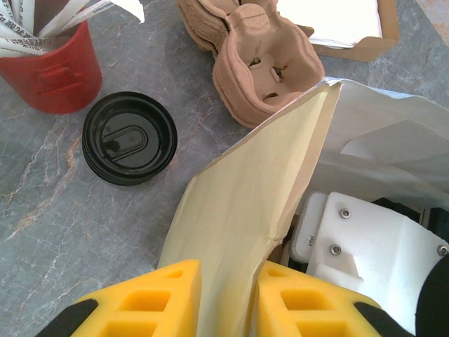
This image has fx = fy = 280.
Which side of the black lid is the inner side, facing the red cup, in the image, left or right? -> left
Suppose the red cup is rotated so it points at the black lid. Does it then point left or right in the camera's view? -> right
